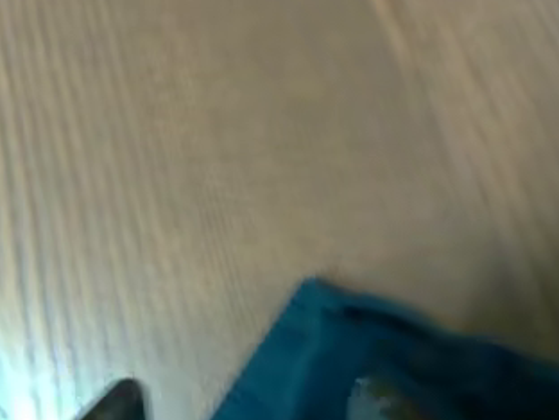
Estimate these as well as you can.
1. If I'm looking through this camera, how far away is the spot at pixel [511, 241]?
0.238 m.
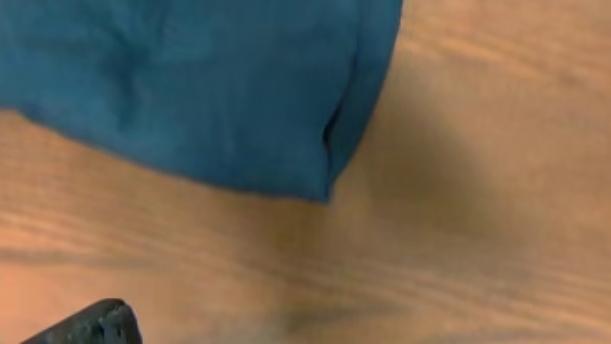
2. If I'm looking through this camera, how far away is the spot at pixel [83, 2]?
0.384 m.
